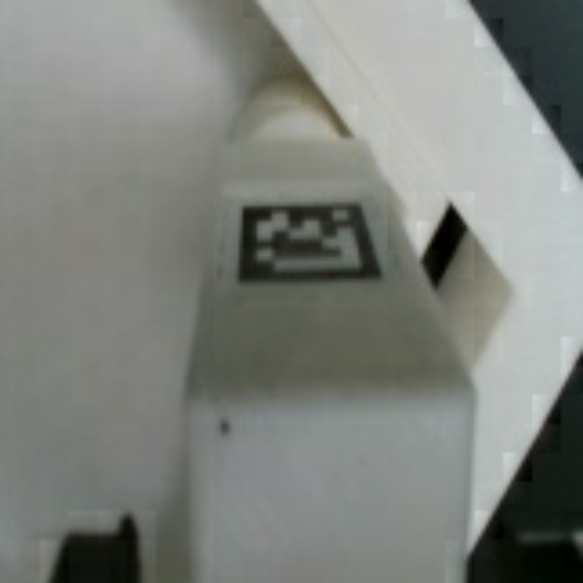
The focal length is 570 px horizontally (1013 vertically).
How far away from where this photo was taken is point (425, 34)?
0.12 m

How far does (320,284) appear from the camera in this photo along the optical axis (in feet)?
0.25

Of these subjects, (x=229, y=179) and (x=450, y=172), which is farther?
(x=450, y=172)

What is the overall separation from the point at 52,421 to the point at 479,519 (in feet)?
0.39

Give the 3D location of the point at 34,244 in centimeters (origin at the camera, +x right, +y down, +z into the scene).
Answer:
(-7.0, -0.7, 15.4)

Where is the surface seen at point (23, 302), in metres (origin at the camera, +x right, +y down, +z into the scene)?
(-0.074, 0.002, 0.157)

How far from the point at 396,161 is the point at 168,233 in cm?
6.4

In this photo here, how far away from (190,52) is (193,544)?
9.9 centimetres

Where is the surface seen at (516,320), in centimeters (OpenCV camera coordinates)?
(5.3, 0.4, 13.8)

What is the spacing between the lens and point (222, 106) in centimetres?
14.9

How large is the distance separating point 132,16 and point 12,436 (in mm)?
78

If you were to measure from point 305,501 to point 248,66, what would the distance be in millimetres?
98

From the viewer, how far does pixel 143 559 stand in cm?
17.6

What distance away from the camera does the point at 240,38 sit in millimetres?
146

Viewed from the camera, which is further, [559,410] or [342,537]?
[559,410]

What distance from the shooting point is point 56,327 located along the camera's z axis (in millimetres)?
159

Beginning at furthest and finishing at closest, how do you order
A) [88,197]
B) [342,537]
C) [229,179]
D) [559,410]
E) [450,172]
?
[559,410] → [88,197] → [450,172] → [229,179] → [342,537]

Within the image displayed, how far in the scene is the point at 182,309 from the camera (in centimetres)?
16.0

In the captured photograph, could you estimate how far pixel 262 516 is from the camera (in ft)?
0.20

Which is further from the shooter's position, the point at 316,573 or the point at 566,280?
the point at 566,280

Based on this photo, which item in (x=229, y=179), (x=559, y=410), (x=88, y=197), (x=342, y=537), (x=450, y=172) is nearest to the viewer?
(x=342, y=537)

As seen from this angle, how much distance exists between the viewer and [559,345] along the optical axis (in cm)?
14.0
